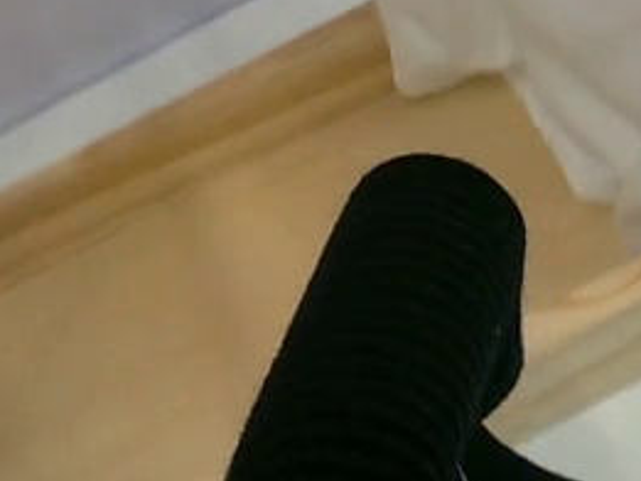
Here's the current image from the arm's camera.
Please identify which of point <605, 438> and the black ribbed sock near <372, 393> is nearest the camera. The black ribbed sock near <372, 393>.
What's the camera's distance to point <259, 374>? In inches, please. 17.0 in.
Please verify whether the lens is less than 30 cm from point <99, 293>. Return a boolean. False
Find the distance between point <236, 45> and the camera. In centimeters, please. 61.1 cm.
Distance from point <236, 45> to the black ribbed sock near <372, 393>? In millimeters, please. 535 mm.
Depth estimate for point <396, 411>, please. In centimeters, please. 9.5 cm.
